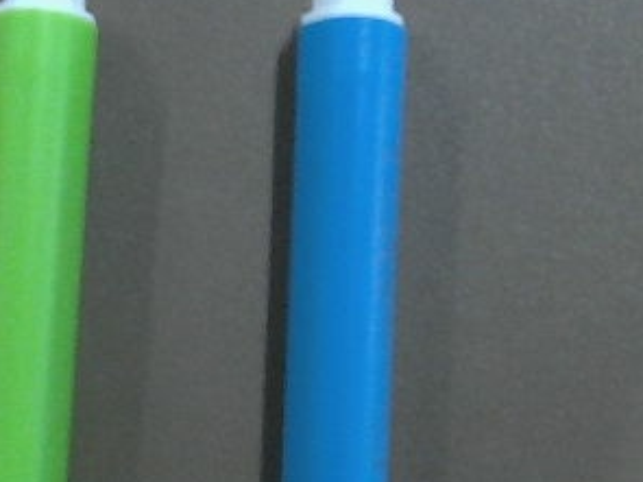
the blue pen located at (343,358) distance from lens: 14.4 cm
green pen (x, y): (27,339)
